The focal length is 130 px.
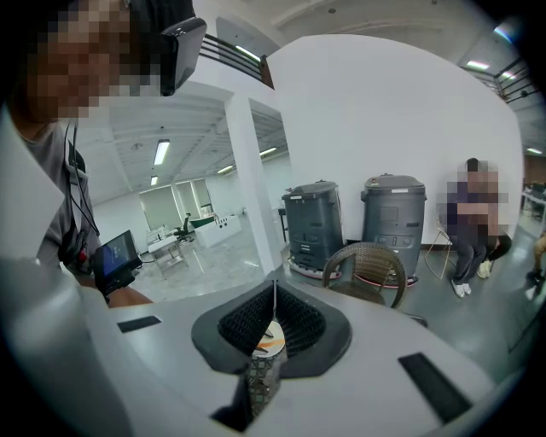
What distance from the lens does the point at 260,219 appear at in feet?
5.08

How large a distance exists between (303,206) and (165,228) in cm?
577.5

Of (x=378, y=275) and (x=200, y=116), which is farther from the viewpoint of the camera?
(x=200, y=116)

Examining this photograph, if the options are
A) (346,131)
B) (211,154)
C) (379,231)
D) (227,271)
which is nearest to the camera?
(379,231)

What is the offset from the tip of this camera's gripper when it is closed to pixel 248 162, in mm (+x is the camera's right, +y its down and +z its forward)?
(-259, -667, 1247)

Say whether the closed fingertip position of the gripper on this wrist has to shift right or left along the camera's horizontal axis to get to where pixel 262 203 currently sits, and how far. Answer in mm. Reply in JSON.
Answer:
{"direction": "left", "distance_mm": 117}

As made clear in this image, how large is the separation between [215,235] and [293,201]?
11.728 feet

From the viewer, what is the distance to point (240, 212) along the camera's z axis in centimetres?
601.0

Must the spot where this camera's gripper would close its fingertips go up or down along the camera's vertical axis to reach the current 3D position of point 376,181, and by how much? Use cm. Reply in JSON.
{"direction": "up", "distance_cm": 43.1}

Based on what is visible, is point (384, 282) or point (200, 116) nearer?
point (384, 282)

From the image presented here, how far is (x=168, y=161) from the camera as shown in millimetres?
2930

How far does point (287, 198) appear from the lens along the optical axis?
1441 mm

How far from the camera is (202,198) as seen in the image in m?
5.46

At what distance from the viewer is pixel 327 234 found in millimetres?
1349

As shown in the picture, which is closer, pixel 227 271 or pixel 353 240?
pixel 353 240

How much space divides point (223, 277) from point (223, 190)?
4.26 meters

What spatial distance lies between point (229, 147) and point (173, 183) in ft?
11.05

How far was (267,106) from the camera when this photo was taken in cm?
155.9

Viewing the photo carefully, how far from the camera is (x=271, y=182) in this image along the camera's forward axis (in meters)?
5.24

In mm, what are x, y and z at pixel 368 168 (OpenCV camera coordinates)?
(1312, -676, 1464)

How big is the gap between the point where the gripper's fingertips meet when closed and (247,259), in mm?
2897

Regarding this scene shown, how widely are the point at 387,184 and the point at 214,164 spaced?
17.677 ft

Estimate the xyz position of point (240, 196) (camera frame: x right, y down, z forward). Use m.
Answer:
(-1.527, -0.998, 5.909)

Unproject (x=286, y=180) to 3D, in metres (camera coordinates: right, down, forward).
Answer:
(0.521, -1.456, 4.888)

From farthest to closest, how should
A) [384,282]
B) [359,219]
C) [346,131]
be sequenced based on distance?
[359,219] → [346,131] → [384,282]

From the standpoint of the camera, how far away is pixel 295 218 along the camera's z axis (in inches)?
58.33

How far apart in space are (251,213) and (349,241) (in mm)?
1655
